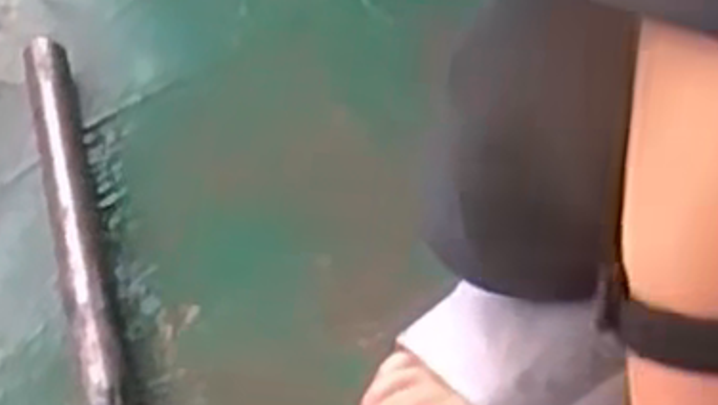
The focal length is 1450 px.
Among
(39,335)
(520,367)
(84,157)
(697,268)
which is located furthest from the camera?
(84,157)

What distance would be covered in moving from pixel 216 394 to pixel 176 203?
130mm

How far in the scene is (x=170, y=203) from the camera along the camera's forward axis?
2.787ft

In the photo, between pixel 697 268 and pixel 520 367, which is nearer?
pixel 697 268

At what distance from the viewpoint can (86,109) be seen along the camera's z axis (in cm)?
87.3

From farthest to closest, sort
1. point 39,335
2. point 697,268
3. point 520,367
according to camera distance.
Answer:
point 39,335, point 520,367, point 697,268

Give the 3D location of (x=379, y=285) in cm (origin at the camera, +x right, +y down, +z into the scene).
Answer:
(1.2, 4.8, 83.2)

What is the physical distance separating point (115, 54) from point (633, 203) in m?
0.520

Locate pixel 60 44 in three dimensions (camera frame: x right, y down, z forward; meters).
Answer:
(-0.183, -0.096, 0.886)

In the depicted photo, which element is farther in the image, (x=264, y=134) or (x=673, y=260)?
(x=264, y=134)

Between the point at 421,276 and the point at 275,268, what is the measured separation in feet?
0.276

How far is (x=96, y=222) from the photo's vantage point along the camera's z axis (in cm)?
82.3

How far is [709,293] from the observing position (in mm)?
438

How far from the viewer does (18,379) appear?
2.490ft

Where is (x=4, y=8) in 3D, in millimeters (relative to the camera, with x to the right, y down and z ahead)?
(-223, -122, 912)

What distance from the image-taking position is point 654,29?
0.416m

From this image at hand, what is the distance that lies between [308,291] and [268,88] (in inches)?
5.86

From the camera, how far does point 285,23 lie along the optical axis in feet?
3.060

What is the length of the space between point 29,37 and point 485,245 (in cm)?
38.7

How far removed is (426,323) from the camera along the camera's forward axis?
730 mm

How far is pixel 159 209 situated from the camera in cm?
84.6

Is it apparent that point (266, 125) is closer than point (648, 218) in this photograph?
No
